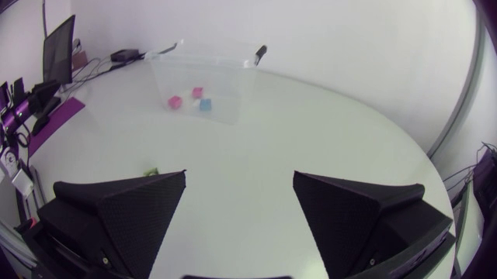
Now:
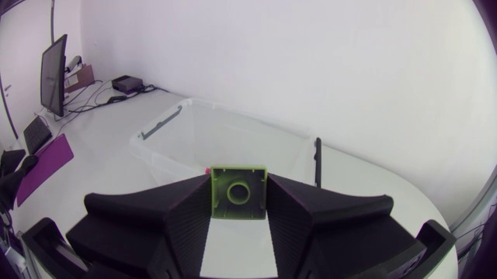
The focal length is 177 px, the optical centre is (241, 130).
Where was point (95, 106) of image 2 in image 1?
[98, 74]
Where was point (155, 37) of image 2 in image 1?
[148, 13]
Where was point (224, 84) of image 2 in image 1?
[206, 40]
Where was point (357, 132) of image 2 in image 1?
[314, 63]
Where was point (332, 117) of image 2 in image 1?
[291, 53]
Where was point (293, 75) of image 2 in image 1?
[256, 25]
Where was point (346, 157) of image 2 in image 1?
[307, 84]
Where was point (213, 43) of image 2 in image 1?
[196, 11]
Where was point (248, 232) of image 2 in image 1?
[224, 119]
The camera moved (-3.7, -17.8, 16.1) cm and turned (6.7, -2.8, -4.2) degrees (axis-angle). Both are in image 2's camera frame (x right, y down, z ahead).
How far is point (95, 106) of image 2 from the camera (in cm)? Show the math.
Match in image 1: (98, 74)
Lens distortion: too large to triangulate
Estimated depth: about 68.0 cm
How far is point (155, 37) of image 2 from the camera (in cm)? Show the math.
Match in image 1: (148, 13)
Lens distortion: too large to triangulate
Estimated depth: about 72.1 cm
